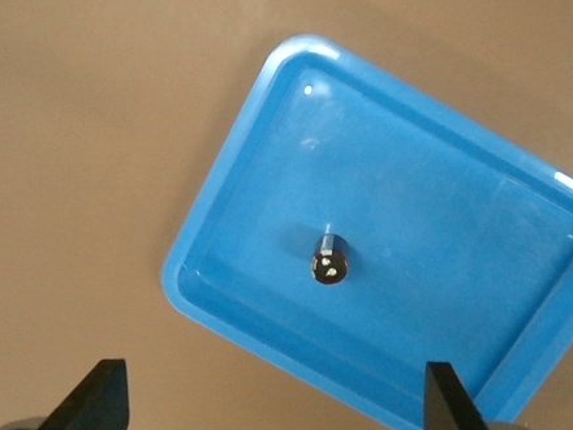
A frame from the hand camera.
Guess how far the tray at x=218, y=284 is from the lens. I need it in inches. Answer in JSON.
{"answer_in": 18.6}

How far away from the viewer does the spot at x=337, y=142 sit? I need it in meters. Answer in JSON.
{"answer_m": 0.429}

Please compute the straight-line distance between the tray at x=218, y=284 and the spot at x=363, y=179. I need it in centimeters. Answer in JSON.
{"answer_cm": 16.5}

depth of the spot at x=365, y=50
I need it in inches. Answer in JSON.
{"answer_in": 16.1}

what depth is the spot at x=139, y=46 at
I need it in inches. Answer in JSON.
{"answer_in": 17.0}

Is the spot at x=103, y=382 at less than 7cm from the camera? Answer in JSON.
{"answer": false}

